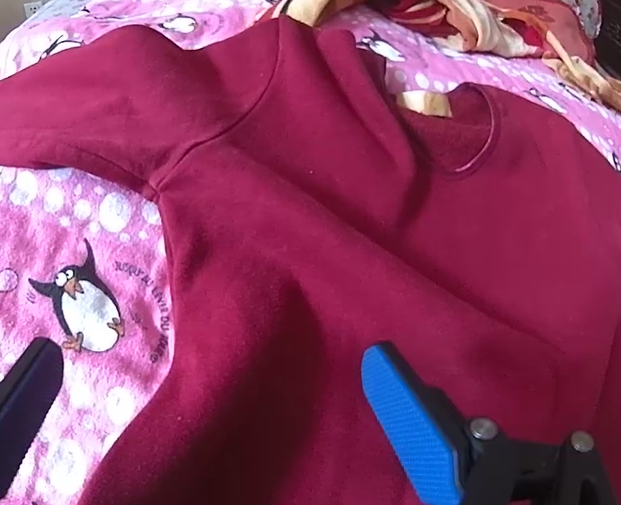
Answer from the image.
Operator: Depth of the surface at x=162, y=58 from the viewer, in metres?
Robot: I'd estimate 0.236 metres.
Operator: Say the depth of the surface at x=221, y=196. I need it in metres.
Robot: Depth: 0.205 metres.
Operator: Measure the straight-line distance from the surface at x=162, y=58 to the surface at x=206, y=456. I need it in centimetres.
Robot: That's roughly 24.3 centimetres.
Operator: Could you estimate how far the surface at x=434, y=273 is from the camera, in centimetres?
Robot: 23.5 centimetres, roughly.
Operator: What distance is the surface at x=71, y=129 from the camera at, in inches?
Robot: It's roughly 8.1 inches from the lens.
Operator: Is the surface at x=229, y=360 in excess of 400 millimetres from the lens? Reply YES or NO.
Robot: NO
